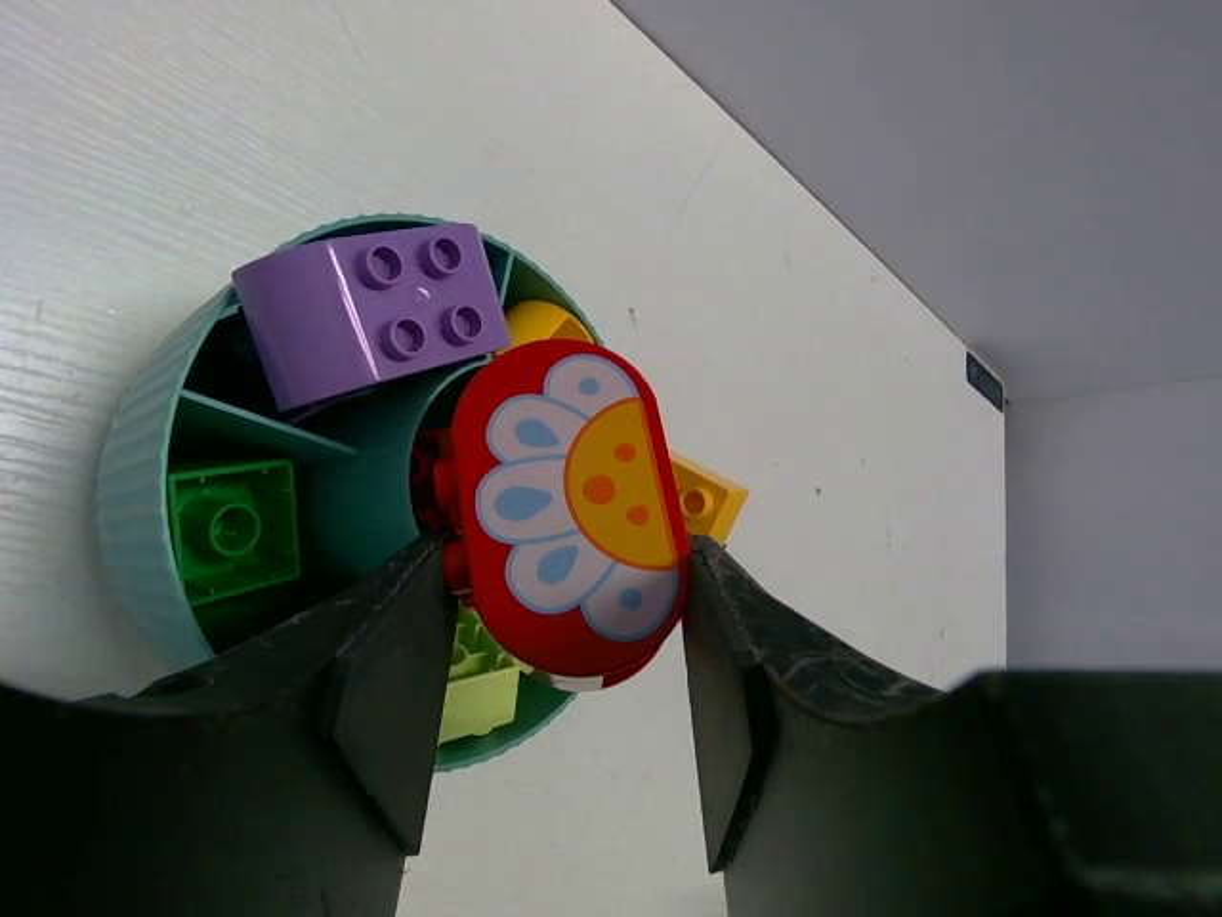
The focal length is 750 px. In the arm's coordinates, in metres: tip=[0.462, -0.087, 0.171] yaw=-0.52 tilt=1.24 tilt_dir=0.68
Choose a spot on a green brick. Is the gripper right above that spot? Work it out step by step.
Green brick: at (231, 511)
Spot straight below the gripper: (569, 550)
Error right in the image ≈ -0.036 m
Error up in the image ≈ 0.012 m
Image right, in the arm's axes = (cos(yaw), sin(yaw)) = (cos(-0.52), sin(-0.52)) = (0.868, -0.497)
Image up, in the arm's axes = (-sin(yaw), cos(yaw)) = (0.497, 0.868)
Move = error right * image right + error up * image up = -0.036 * (0.868, -0.497) + 0.012 * (0.497, 0.868) = (-0.025, 0.028) m
Goal = tip + move = (0.462, -0.087) + (-0.025, 0.028) = (0.437, -0.059) m
Distance to move = sqrt((-0.025)^2 + 0.028^2) = 0.038 m
Lined up (within 0.02 m)? 0.038 >= 0.02, so no
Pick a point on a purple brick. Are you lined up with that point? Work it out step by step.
Purple brick: at (350, 314)
Spot straight below the gripper: (569, 550)
Error right in the image ≈ -0.033 m
Error up in the image ≈ 0.050 m
Image right, in the arm's axes = (cos(yaw), sin(yaw)) = (cos(-0.52), sin(-0.52)) = (0.868, -0.497)
Image up, in the arm's axes = (-sin(yaw), cos(yaw)) = (0.497, 0.868)
Move = error right * image right + error up * image up = -0.033 * (0.868, -0.497) + 0.050 * (0.497, 0.868) = (-0.004, 0.060) m
Goal = tip + move = (0.462, -0.087) + (-0.004, 0.060) = (0.458, -0.027) m
Distance to move = sqrt((-0.004)^2 + 0.060^2) = 0.060 m
Lined up (within 0.02 m)? 0.060 >= 0.02, so no
